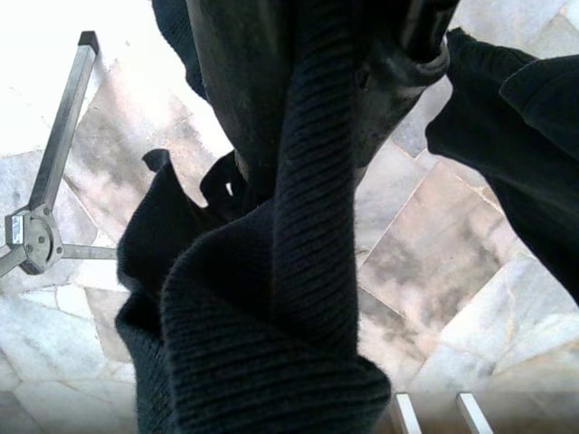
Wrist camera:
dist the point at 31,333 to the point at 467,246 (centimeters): 118
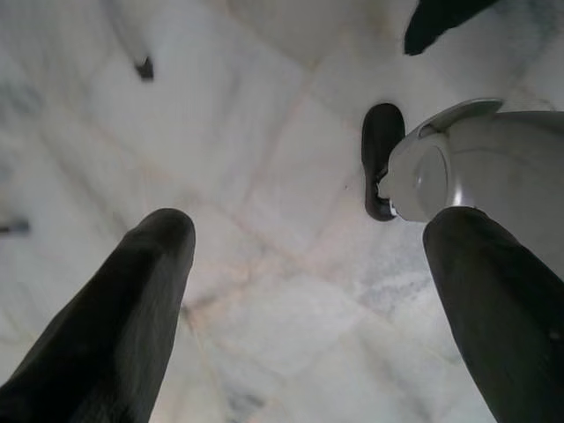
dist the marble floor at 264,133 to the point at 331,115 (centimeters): 11
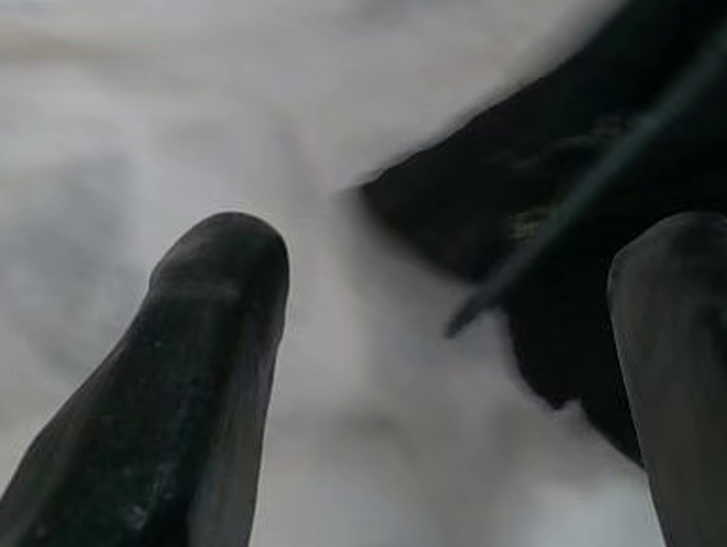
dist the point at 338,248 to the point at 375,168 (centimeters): 10
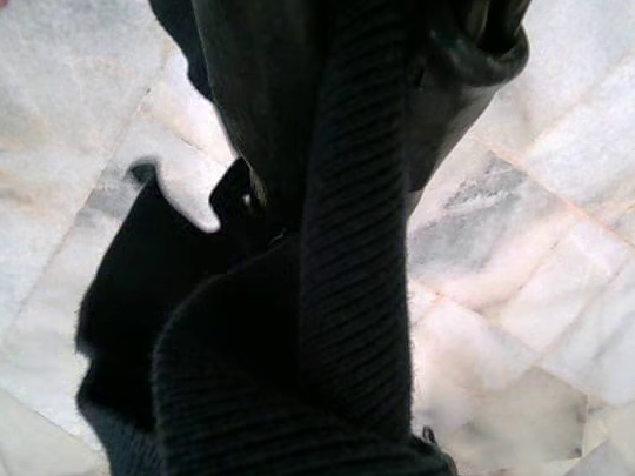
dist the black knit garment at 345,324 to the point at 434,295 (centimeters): 80
